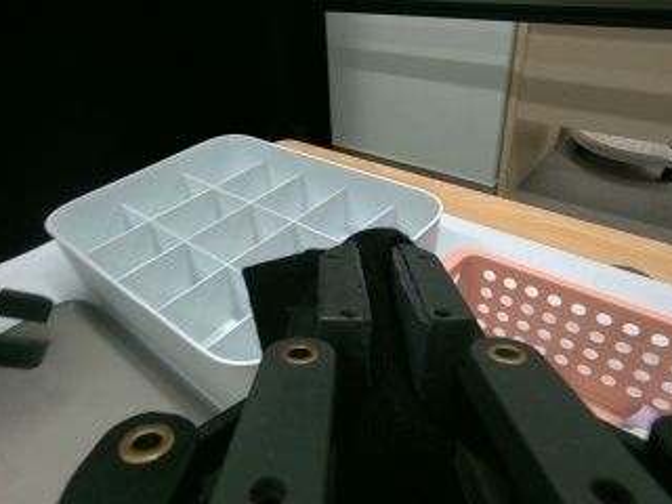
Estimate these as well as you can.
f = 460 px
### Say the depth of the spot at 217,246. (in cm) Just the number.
43.9

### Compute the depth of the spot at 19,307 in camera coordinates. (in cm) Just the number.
37.9

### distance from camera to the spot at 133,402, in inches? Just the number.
13.4

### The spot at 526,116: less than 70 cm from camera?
Nope.

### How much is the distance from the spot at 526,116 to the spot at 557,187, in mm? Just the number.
361

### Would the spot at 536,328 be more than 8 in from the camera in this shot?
Yep.

